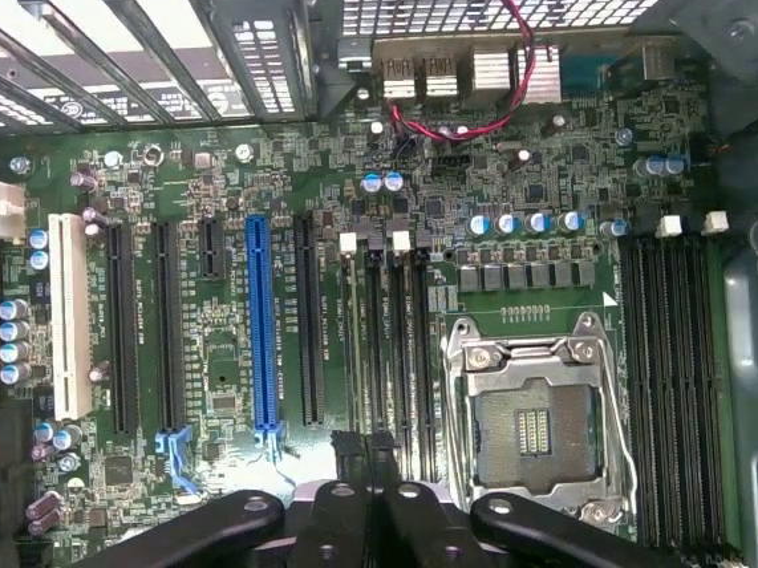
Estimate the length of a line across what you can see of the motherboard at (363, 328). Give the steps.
Real size ≈ 26.8 cm
Endpoints: (25, 352), (637, 310)
Size in pixels = √((637 - 25)² + (352 - 310)²) = 613 px
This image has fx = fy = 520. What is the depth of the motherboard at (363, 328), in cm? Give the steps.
Depth = focal length · real size / size in pixels = 520 · 26.8 / 613 = 22.7 cm
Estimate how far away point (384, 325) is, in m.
0.229
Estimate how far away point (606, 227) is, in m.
0.230
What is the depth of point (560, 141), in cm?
23.4
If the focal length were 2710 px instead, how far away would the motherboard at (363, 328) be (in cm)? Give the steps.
Depth = focal length · real size / size in pixels = 2710 · 26.8 / 613 = 118.5 cm
